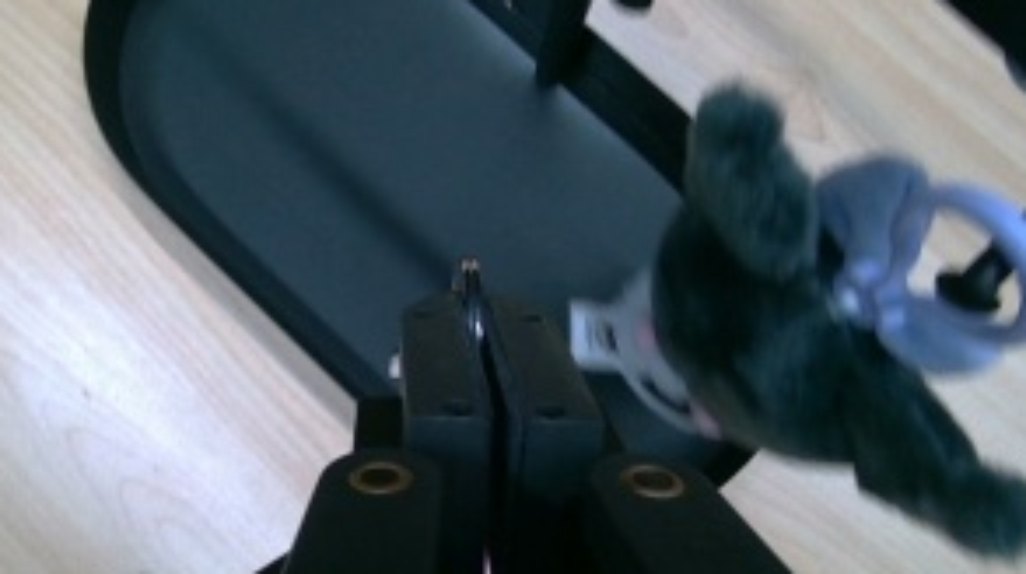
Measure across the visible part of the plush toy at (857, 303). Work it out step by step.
Actual size ≈ 6.5 cm
Endpoints: (792, 452), (917, 167)
Size in pixels = √((917 − 792)² + (452 − 167)²) = 311 px
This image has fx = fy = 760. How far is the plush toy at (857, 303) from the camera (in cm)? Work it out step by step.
Distance from the camera = focal length × actual size / size in pixels = 760 × 6.5 / 311 = 15.9 cm
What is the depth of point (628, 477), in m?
0.07
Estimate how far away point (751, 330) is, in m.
0.16
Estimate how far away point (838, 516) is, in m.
0.28
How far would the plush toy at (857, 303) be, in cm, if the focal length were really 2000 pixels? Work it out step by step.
Distance from the camera = focal length × actual size / size in pixels = 2000 × 6.5 / 311 = 41.8 cm
